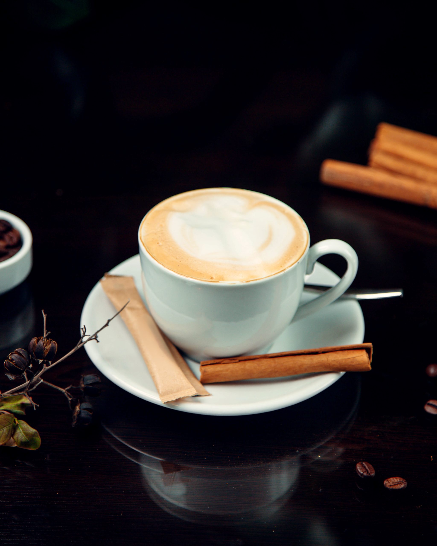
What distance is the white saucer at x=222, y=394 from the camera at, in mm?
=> ~379 mm
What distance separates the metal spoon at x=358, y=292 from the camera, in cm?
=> ~44.7 cm
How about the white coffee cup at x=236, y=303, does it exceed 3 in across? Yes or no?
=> yes
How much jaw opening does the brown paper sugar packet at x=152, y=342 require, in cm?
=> ~1.5 cm
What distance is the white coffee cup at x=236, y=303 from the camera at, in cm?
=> ~36.7 cm
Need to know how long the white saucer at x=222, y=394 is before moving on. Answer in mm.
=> ~145 mm
